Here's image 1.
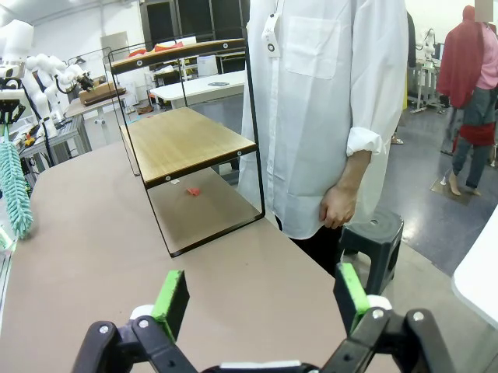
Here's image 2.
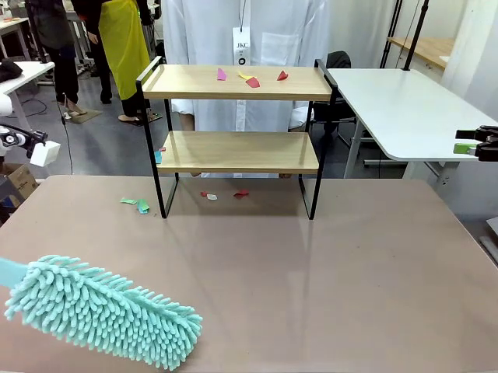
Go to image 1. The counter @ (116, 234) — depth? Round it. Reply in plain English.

Along the camera's viewing axis, the counter @ (116, 234) is 0.6 m out.

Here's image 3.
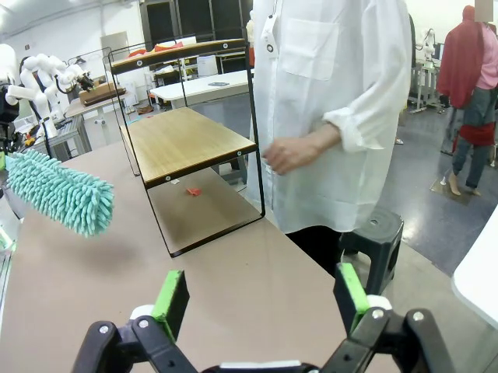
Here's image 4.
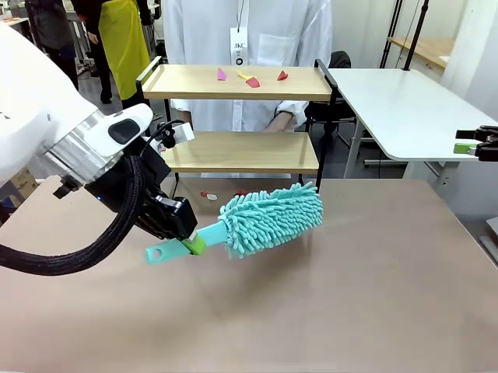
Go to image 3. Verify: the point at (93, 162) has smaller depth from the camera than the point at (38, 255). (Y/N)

N

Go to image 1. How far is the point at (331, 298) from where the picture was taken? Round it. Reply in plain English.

The camera sees the point at (331, 298) at a depth of 0.4 m.

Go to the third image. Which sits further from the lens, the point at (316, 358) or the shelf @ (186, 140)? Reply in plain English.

When the shelf @ (186, 140) and the point at (316, 358) are compared by camera distance, the farther is the shelf @ (186, 140).

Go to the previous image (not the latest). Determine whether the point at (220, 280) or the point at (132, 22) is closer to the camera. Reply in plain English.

Comparing the point at (220, 280) and the point at (132, 22), the smaller distance from the camera belongs to the point at (220, 280).

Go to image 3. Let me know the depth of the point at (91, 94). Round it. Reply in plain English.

The distance from the camera to the point at (91, 94) is 2.1 m.

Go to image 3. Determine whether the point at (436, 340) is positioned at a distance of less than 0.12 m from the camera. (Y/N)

Y

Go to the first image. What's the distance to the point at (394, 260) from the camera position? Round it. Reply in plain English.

The range from the camera to the point at (394, 260) is 1.2 m.

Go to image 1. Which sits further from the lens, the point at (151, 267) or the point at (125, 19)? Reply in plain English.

Ranking the point at (125, 19) and the point at (151, 267) by depth, the farther comes out as the point at (125, 19).

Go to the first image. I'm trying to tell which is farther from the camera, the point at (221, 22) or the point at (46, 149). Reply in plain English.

Ranking the point at (221, 22) and the point at (46, 149) by depth, the farther comes out as the point at (221, 22).

